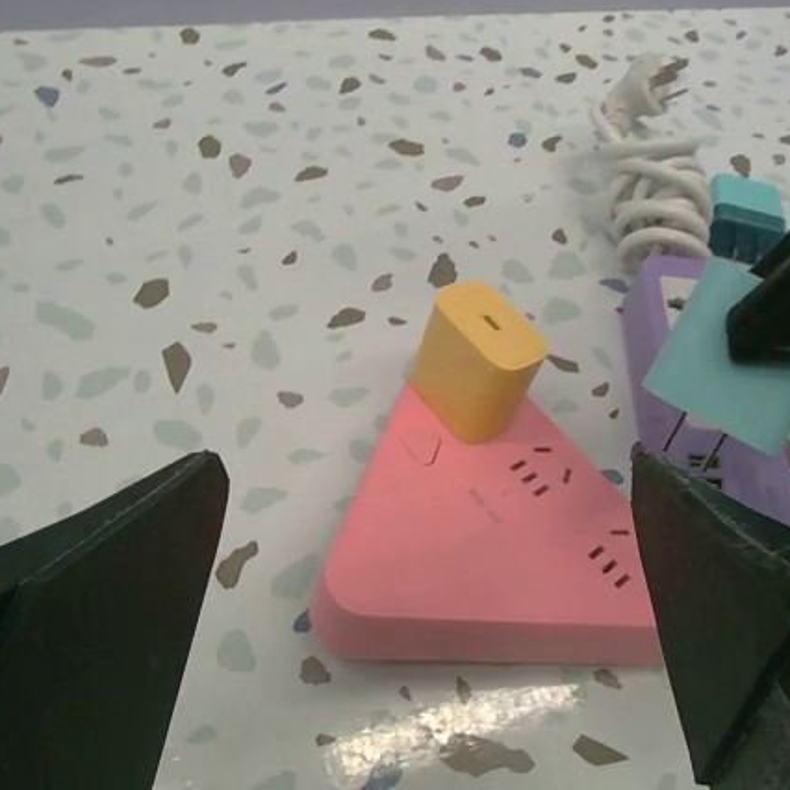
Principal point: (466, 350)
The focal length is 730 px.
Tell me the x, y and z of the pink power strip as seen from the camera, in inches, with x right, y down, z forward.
[0.2, 2.6, 9.3]
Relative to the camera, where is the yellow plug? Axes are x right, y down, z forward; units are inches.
[0.2, 0.1, 9.6]
